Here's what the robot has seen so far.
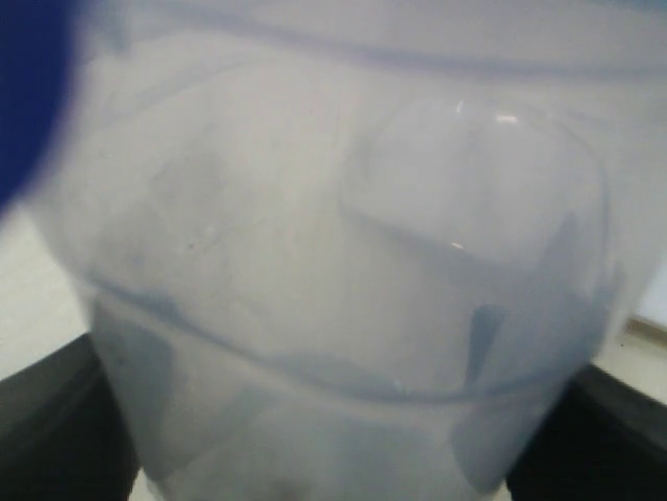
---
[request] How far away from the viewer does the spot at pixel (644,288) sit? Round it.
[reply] The depth is 0.24 m.
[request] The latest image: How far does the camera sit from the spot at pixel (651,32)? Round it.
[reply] Approximately 0.34 m.
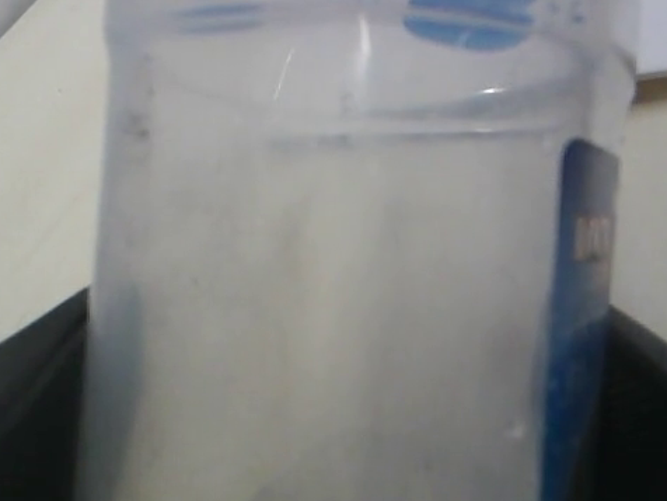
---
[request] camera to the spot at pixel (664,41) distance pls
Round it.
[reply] That's 0.25 m.
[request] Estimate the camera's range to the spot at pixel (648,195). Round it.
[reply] Close to 0.21 m.
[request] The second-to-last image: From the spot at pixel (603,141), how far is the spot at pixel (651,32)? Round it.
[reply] It's about 0.09 m.
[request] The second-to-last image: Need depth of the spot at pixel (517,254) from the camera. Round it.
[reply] The camera is 0.25 m from the spot at pixel (517,254).
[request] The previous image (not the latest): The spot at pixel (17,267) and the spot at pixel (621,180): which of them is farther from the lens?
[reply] The spot at pixel (621,180) sits farther back.
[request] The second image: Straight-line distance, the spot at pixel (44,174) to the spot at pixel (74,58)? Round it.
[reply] Roughly 0.13 m.
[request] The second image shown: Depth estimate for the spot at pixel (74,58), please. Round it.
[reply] Somewhere near 0.44 m.
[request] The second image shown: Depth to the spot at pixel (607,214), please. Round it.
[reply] About 0.21 m.
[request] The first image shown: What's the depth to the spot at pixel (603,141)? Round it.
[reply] That's 0.31 m.
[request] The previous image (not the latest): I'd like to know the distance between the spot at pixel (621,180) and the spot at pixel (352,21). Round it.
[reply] Around 0.20 m, point to point.
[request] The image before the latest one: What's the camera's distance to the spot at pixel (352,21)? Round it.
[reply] Approximately 0.35 m.
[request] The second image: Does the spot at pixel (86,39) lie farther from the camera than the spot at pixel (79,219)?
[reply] yep
